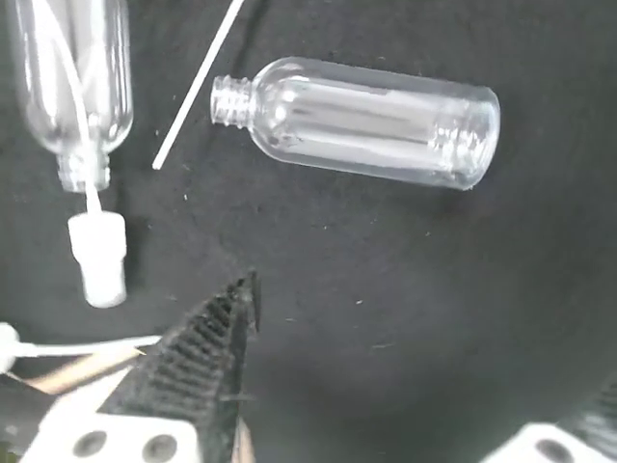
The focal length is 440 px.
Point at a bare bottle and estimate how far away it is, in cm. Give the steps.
Position in the image: (357, 120)
Opposite edges: (345, 171), (362, 68)
Size in pixels = sqrt((362 - 345)^2 + (171 - 68)^2) = 104 px
Real size ≈ 4.6 cm
Distance from the camera = focal length * real size / size in pixels = 440 * 4.6 / 104 = 19.5 cm
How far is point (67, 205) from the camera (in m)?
0.208
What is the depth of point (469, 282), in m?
0.233
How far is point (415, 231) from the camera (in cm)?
22.3
